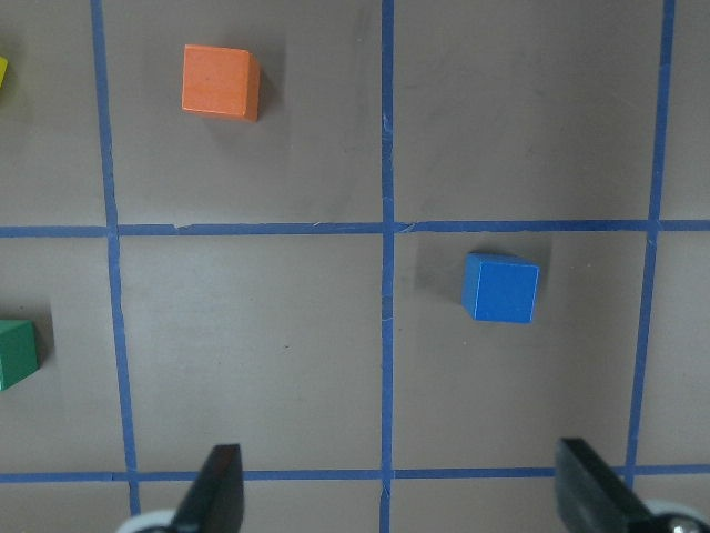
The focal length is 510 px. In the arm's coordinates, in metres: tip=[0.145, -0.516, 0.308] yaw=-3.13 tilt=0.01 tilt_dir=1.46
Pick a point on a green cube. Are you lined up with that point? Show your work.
Green cube: at (18, 352)
Spot straight below the gripper: (372, 294)
Gap right in the picture ≈ -0.312 m
Gap up in the picture ≈ -0.042 m
Picture right, in the arm's axes = (cos(yaw), sin(yaw)) = (cos(-3.13), sin(-3.13)) = (-1.000, -0.012)
Picture up, in the arm's axes = (-sin(yaw), cos(yaw)) = (0.012, -1.000)
Move = gap right × picture right + gap up × picture up = -0.312 × (-1.000, -0.012) + (-0.042) × (0.012, -1.000) = (0.311, 0.046) m
Target = tip + move = (0.145, -0.516) + (0.311, 0.046) = (0.456, -0.470) m
Distance to move = √(0.311² + 0.046²) = 0.314 m
Lined up (within 0.02 m)? 0.314 ≥ 0.02, so no
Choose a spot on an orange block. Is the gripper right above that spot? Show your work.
Orange block: at (220, 77)
Spot straight below the gripper: (372, 294)
Gap right in the picture ≈ -0.114 m
Gap up in the picture ≈ 0.178 m
Picture right, in the arm's axes = (cos(yaw), sin(yaw)) = (cos(-3.13), sin(-3.13)) = (-1.000, -0.012)
Picture up, in the arm's axes = (-sin(yaw), cos(yaw)) = (0.012, -1.000)
Move = gap right × picture right + gap up × picture up = -0.114 × (-1.000, -0.012) + 0.178 × (0.012, -1.000) = (0.116, -0.177) m
Target = tip + move = (0.145, -0.516) + (0.116, -0.177) = (0.261, -0.693) m
Distance to move = √(0.116² + (-0.177)²) = 0.212 m
Lined up (within 0.02 m)? 0.212 ≥ 0.02, so no
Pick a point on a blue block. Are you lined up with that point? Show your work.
Blue block: at (499, 282)
Spot straight below the gripper: (372, 294)
Gap right in the picture ≈ 0.104 m
Gap up in the picture ≈ 0.016 m
Picture right, in the arm's axes = (cos(yaw), sin(yaw)) = (cos(-3.13), sin(-3.13)) = (-1.000, -0.012)
Picture up, in the arm's axes = (-sin(yaw), cos(yaw)) = (0.012, -1.000)
Move = gap right × picture right + gap up × picture up = 0.104 × (-1.000, -0.012) + 0.016 × (0.012, -1.000) = (-0.104, -0.017) m
Target = tip + move = (0.145, -0.516) + (-0.104, -0.017) = (0.041, -0.533) m
Distance to move = √((-0.104)² + (-0.017)²) = 0.105 m
Lined up (within 0.02 m)? 0.105 ≥ 0.02, so no
